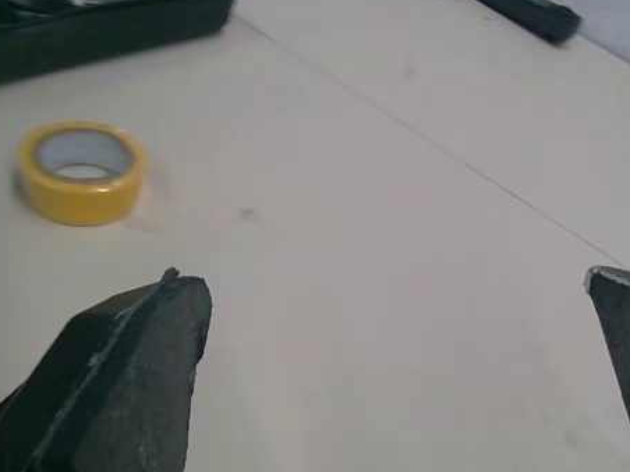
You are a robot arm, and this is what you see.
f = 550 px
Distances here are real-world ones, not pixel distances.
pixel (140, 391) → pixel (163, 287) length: 0.021 metres
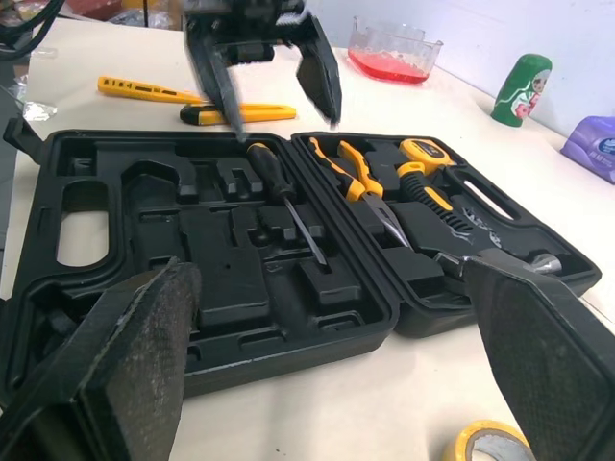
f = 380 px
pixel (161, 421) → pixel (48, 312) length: 0.150 metres
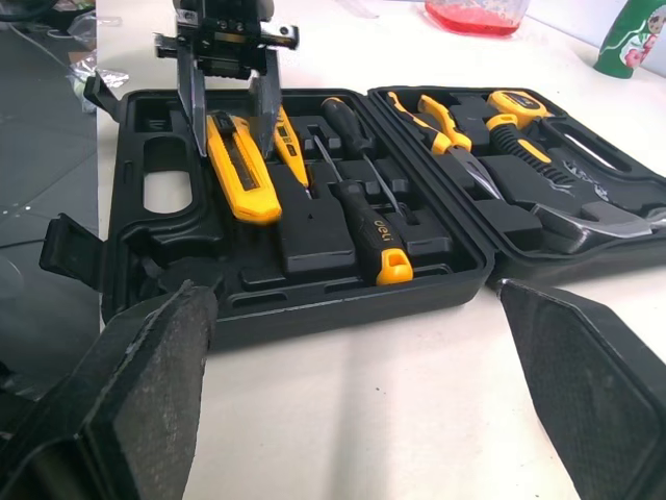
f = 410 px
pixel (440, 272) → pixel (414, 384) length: 0.071 metres
